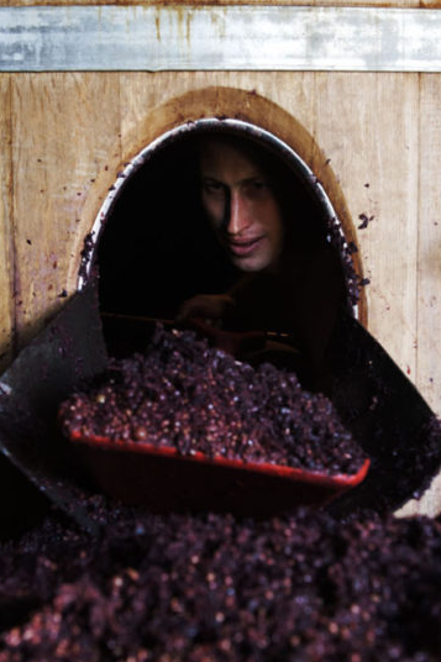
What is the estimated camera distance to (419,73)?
7.06 ft

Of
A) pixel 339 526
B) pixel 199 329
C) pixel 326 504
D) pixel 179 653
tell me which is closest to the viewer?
pixel 179 653

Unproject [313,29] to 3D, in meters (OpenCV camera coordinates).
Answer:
(0.19, -0.61, 2.10)

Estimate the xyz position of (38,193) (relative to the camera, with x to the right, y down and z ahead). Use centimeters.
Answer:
(-37, -28, 212)

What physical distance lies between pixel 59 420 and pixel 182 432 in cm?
25

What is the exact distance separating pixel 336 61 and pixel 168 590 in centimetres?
123

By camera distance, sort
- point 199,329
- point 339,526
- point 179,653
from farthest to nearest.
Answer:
1. point 199,329
2. point 339,526
3. point 179,653

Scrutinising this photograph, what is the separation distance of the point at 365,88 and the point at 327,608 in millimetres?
1206

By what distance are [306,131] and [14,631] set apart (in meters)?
1.27

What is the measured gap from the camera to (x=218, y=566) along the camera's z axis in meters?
1.40

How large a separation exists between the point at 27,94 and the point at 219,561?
113 centimetres

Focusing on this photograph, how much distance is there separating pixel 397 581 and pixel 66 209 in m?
1.09

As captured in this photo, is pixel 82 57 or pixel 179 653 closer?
pixel 179 653

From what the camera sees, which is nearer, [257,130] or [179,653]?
[179,653]

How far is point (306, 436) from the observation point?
1.82 m

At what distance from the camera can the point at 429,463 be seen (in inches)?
77.2

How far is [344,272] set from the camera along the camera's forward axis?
2172 mm

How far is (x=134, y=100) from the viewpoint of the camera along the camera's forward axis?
6.89 ft

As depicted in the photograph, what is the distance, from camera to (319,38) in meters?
2.10

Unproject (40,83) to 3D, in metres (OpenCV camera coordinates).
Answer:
(-0.36, -0.50, 2.10)

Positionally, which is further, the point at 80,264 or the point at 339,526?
the point at 80,264

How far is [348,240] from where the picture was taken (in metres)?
2.16

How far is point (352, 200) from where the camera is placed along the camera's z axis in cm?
215
